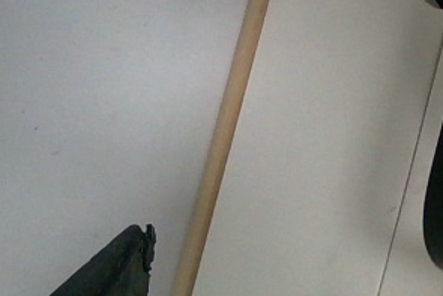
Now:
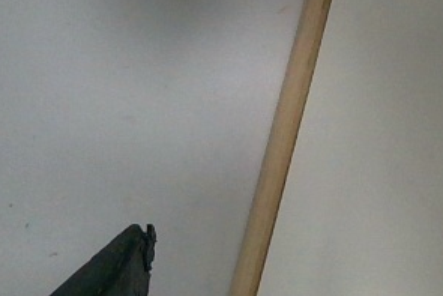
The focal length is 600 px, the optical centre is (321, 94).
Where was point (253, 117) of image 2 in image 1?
[216, 54]
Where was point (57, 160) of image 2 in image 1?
[61, 78]
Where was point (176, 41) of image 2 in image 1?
out of view
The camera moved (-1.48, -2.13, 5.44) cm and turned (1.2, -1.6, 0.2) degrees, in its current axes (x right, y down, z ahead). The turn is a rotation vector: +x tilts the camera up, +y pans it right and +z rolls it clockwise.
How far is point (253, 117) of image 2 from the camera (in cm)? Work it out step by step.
Match in image 1: (216, 54)
Lens distortion: small
Corrected for the turn = (216, 54) rotated by (-1.2, 1.6, -0.2) degrees = (233, 67)
Disparity in y = 67 − 117 = -50 px
Pixels from centre = 67 − 94 = -27 px
Depth = (focal length × move down − pixels from centre × move ahead) ÷ disparity = (600 × (-2.13) − (-27) × 5.44) ÷ (-50) = (-1278 − (-146.88)) ÷ (-50) = -1131.12 ÷ (-50) = 22.6 cm
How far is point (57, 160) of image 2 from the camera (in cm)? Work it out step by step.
Match in image 1: (61, 78)
Lens distortion: small
Corrected for the turn = (61, 78) rotated by (-1.2, 1.6, -0.2) degrees = (81, 92)
Disparity in y = 92 − 160 = -68 px
Pixels from centre = 92 − 94 = -2 px
Depth = (focal length × move down − pixels from centre × move ahead) ÷ disparity = (600 × (-2.13) − (-2) × 5.44) ÷ (-68) = (-1278 − (-10.88)) ÷ (-68) = -1267.12 ÷ (-68) = 18.6 cm
